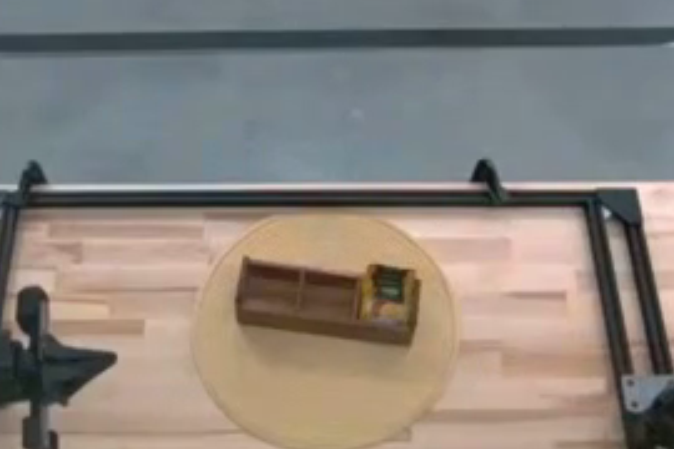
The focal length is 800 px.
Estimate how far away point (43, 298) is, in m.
0.90
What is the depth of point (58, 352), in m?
0.85
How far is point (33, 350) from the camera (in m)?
0.86
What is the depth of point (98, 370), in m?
0.86
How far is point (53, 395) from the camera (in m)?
0.84
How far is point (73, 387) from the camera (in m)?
0.87
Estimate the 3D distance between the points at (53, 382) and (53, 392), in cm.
1.3
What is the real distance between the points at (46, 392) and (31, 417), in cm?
3.0
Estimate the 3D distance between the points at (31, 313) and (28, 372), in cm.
6.5
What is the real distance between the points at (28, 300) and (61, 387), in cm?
10.2
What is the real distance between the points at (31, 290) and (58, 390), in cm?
11.4
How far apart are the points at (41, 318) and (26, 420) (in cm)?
12.7
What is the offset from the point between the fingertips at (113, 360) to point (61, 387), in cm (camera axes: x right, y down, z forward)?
-5.8, 3.0, 0.4
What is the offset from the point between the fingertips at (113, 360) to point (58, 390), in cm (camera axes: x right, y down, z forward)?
-5.9, 3.2, -0.5
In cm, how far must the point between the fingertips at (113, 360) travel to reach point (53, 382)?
6.7
